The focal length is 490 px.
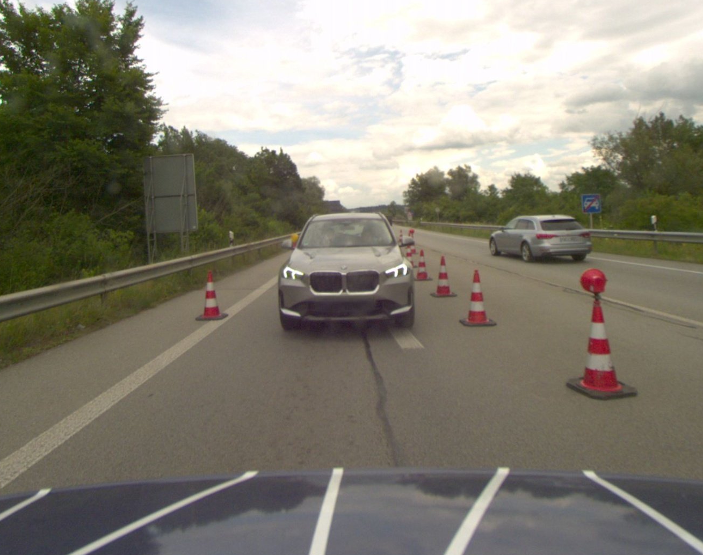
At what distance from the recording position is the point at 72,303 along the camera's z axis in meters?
7.19

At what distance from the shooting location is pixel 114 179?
14.0m

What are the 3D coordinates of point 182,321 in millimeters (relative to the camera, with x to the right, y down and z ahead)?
(-2896, 723, 8397)

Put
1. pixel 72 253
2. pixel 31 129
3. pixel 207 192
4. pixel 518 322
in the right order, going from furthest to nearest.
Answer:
pixel 207 192 → pixel 31 129 → pixel 72 253 → pixel 518 322

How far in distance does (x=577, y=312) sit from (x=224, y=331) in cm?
569

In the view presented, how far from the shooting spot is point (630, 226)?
22670 millimetres

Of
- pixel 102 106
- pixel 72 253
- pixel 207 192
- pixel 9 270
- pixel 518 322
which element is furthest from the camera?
pixel 207 192

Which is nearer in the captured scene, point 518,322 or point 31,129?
point 518,322

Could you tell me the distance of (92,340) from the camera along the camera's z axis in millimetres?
7228

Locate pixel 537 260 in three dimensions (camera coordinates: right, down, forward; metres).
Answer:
(5.37, -0.54, 14.34)

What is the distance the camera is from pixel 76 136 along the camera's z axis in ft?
43.8

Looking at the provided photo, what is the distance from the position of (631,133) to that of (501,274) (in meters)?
42.7

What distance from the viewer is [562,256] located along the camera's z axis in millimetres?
13436

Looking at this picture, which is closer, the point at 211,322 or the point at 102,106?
the point at 211,322

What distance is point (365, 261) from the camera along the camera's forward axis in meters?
6.84

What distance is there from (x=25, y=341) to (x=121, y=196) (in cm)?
1054

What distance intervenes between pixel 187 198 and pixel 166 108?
3.09 meters

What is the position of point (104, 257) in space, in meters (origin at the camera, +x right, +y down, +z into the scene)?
(-6.15, -0.51, 11.97)

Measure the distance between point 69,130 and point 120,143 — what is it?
1.78 metres

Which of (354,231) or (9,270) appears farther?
(9,270)

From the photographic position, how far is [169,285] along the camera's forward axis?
1055 centimetres

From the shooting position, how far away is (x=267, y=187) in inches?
1858

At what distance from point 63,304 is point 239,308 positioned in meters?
3.11
